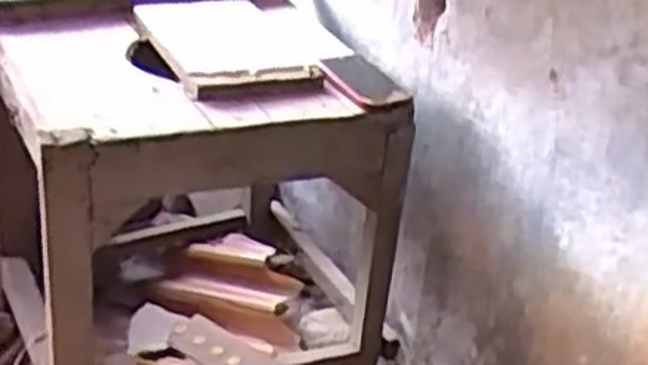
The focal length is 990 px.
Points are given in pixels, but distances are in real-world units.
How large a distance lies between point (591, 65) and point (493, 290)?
1.171 feet

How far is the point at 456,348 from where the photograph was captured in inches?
51.18

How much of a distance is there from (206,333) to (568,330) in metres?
0.52

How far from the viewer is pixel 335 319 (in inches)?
58.54

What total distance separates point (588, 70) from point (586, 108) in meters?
0.05

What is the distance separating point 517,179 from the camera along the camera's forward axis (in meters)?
1.14

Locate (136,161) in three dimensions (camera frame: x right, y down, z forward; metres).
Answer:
(-0.205, -0.022, 1.103)

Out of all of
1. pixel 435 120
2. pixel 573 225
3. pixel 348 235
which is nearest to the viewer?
pixel 573 225

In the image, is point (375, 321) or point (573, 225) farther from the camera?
point (375, 321)

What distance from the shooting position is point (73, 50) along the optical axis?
4.161 ft

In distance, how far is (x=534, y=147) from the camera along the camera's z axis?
1.10 meters

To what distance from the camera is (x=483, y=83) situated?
1.17 metres

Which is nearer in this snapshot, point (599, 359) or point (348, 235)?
point (599, 359)

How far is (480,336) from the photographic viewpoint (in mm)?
1251

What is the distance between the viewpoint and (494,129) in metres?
1.16

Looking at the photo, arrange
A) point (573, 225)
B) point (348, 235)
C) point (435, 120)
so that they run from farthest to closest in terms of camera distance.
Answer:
point (348, 235), point (435, 120), point (573, 225)

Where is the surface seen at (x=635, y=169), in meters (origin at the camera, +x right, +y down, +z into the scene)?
(0.300, -0.013, 0.932)

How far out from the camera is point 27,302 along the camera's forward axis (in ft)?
4.63

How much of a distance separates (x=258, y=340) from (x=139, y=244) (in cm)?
33.4

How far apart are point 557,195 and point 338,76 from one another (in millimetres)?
335

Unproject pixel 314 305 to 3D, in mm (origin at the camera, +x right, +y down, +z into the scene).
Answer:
(-15, 193, 1550)

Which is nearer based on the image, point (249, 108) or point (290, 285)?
point (249, 108)

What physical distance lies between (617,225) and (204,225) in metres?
0.87
